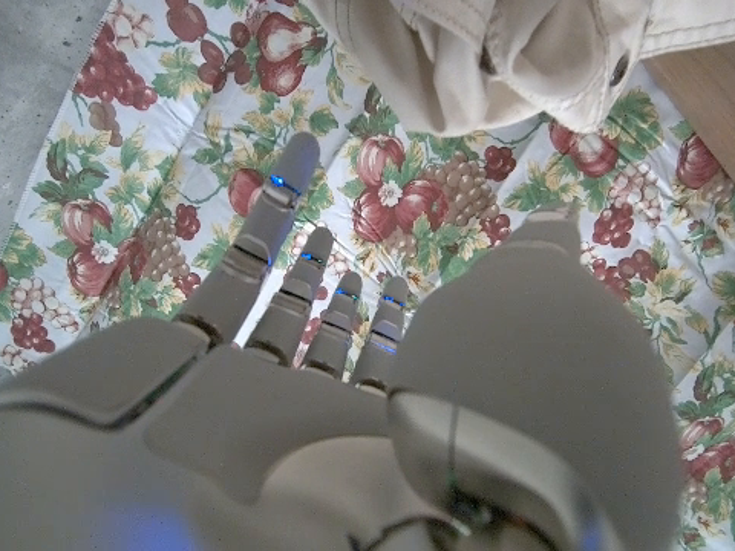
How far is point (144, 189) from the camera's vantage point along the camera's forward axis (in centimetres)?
46.9

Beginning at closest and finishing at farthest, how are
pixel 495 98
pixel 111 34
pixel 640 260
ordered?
pixel 495 98, pixel 111 34, pixel 640 260

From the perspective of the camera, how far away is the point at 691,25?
0.528 ft

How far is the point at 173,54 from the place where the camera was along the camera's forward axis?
0.424 meters

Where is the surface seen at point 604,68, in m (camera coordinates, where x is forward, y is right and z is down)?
(0.152, 0.104, -0.084)

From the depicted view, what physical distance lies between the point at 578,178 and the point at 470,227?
0.476 ft

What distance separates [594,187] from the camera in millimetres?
440

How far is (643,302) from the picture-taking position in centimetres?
48.0

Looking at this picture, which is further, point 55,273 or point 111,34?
point 55,273

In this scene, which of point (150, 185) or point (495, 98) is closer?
point (495, 98)

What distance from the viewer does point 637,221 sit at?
0.454 metres

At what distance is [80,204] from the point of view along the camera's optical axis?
459 millimetres

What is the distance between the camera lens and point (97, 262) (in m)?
0.481

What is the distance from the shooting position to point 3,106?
43.5 cm

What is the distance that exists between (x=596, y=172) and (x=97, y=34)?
0.628 m

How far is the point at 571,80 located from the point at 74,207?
57.6cm

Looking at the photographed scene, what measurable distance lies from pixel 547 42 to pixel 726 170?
18.78 inches

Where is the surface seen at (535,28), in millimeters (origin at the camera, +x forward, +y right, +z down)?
(137, 66, -90)

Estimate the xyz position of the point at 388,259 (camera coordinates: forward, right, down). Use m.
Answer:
(0.470, 0.028, -0.020)

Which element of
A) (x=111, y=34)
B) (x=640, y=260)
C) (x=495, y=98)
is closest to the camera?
(x=495, y=98)

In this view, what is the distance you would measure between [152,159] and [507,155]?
46.9 cm

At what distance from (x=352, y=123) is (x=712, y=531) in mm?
763
